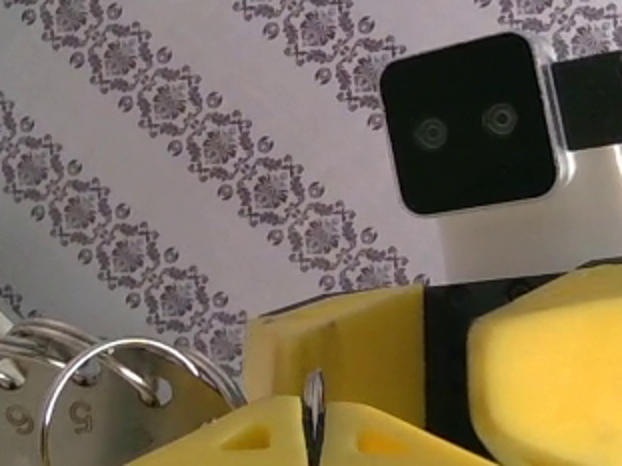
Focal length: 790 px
[request] For this image, determine the depth of the point at (581, 437). Measure in m.
[reply] 0.105 meters
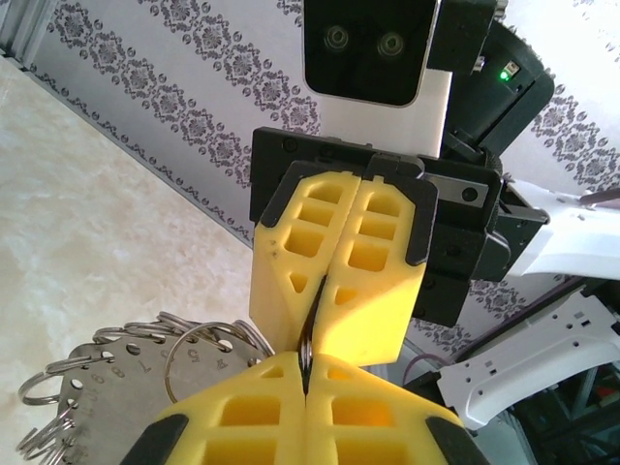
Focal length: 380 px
[request] For this image, determine the depth of the point at (148, 161). Measure in m.
[reply] 0.694 meters
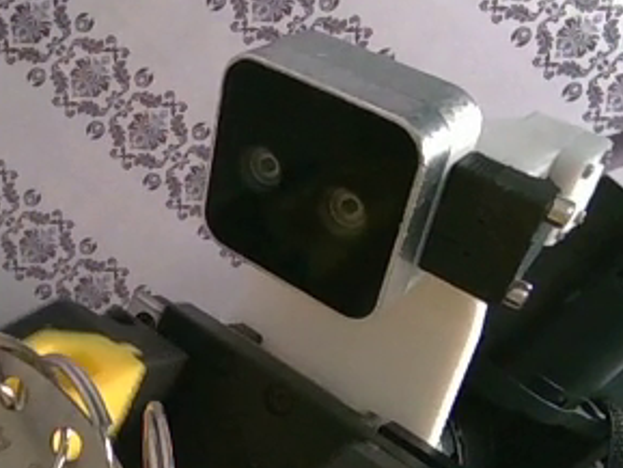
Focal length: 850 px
[request] For this image, determine the depth of the point at (322, 333). Measure in m.
[reply] 0.192 meters
